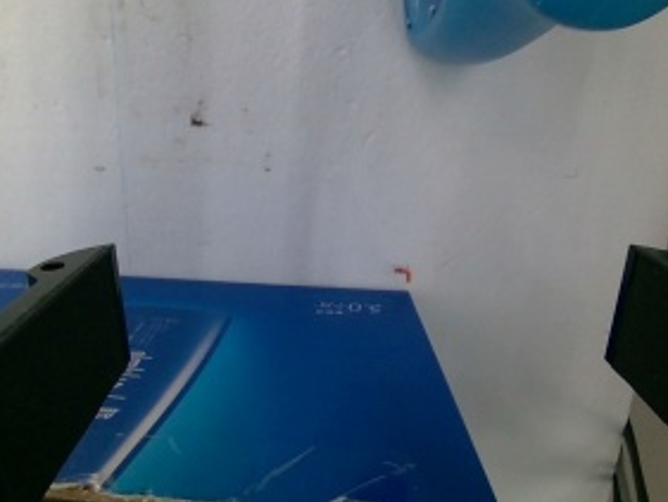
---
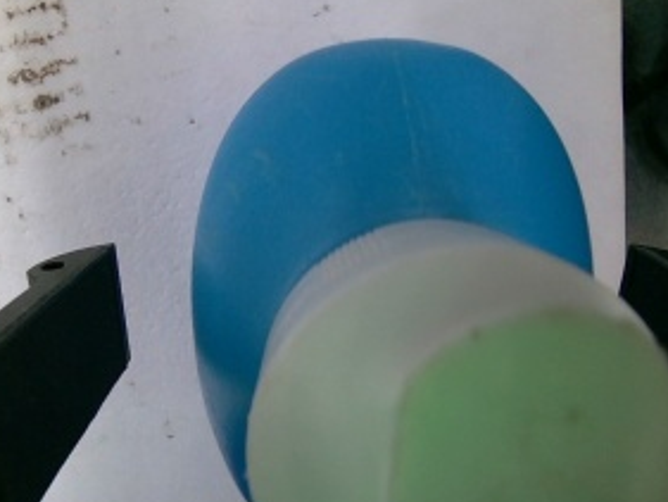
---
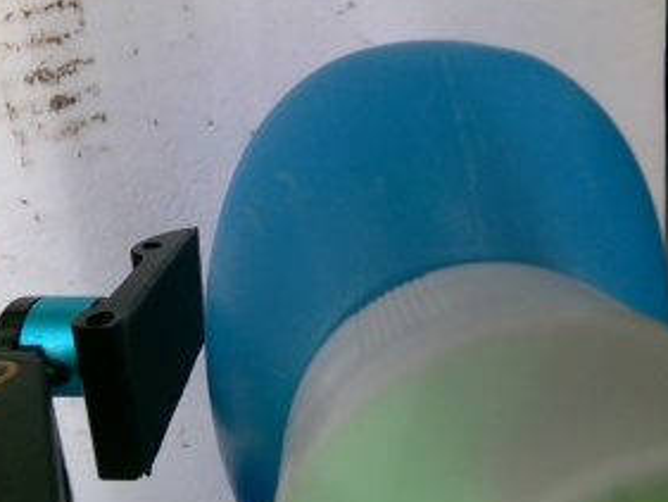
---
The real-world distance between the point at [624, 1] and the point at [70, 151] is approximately 225mm.
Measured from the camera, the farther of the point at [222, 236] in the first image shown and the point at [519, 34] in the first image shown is the point at [222, 236] in the first image shown.
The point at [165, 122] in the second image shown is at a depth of 209mm.
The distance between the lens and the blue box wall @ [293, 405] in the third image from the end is 171mm.
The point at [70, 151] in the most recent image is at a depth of 204mm.
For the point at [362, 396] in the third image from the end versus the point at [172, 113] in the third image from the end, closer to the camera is the point at [362, 396] in the third image from the end.
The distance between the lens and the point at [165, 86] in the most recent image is 200mm.
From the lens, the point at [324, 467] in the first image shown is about 143mm away.
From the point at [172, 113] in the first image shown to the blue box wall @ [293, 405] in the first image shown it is 163mm.
